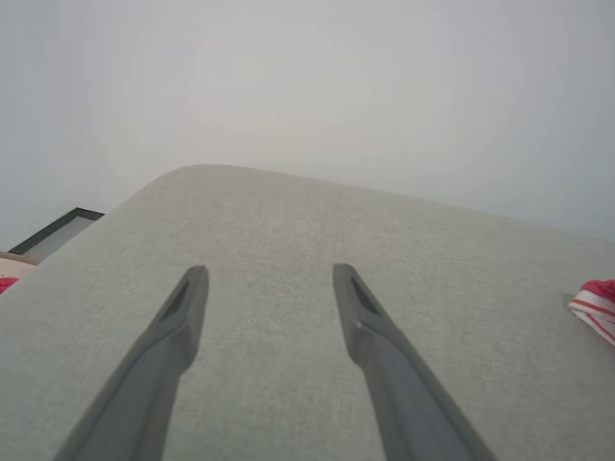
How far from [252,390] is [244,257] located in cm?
12.6

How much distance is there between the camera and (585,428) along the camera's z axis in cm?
20.4

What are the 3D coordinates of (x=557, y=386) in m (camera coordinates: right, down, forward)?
(0.169, 0.106, 0.225)

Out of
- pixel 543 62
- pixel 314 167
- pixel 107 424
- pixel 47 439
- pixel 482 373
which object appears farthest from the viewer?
pixel 314 167

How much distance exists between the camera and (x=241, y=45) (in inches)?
22.70

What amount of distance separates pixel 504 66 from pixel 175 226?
0.556 m

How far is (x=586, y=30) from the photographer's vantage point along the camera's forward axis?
45.7 centimetres

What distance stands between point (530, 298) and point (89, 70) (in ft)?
2.916

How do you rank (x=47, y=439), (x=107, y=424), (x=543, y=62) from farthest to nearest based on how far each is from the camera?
(x=543, y=62) > (x=47, y=439) > (x=107, y=424)

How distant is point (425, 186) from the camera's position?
670 millimetres

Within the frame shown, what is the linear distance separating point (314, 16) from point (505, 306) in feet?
1.728

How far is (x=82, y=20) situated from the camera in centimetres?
58.8

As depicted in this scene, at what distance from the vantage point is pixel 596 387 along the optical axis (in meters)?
0.227

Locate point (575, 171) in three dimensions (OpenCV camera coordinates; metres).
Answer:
(0.490, -0.109, 0.605)

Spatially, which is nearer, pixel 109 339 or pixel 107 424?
pixel 107 424

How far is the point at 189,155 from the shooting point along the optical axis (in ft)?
2.383

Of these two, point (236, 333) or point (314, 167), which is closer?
point (236, 333)

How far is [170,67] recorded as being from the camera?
24.39 inches

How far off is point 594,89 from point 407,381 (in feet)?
2.189

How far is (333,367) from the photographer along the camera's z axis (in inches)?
8.51

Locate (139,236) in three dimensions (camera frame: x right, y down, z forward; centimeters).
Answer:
(-17.6, 0.7, 31.1)

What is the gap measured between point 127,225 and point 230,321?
0.187 m

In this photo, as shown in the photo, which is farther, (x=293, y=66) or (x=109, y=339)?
(x=293, y=66)
